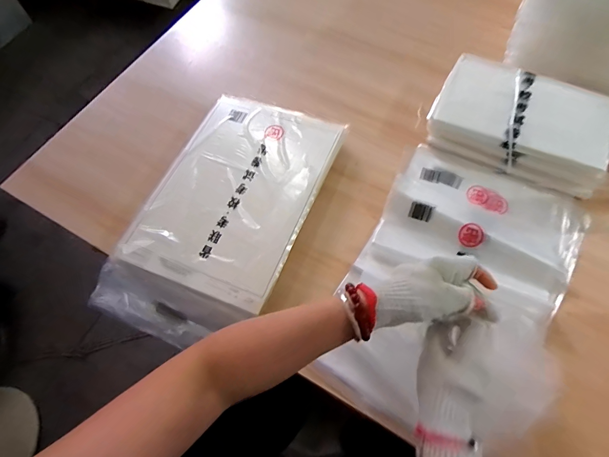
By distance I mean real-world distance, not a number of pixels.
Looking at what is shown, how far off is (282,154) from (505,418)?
52.5 cm

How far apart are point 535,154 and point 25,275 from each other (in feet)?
5.824

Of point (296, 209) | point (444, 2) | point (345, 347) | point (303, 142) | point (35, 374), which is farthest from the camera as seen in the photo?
point (35, 374)

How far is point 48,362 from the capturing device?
4.411 feet

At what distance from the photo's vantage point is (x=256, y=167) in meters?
0.648

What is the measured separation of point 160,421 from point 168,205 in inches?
15.82

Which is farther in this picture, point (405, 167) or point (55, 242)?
point (55, 242)

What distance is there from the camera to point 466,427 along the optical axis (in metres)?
0.350

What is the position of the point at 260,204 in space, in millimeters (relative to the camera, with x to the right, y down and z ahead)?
(-76, -41, 609)

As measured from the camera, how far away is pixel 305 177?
0.630 meters

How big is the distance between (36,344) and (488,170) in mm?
1612

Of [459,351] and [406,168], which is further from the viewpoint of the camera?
[406,168]

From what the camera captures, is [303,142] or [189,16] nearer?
[303,142]

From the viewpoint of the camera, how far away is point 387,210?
61.7 centimetres

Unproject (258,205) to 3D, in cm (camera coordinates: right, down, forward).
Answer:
(-8.0, -4.0, 61.0)

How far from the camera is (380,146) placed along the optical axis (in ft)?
2.290

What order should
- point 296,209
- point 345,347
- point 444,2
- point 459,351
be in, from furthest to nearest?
1. point 444,2
2. point 296,209
3. point 345,347
4. point 459,351

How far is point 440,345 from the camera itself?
1.229 feet

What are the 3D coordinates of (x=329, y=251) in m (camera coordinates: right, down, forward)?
(0.043, 0.040, 0.615)

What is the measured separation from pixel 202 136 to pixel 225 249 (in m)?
0.247

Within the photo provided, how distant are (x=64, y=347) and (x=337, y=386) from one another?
4.290 feet

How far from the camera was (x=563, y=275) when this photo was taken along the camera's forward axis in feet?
1.805

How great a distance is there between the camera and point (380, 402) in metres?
0.503
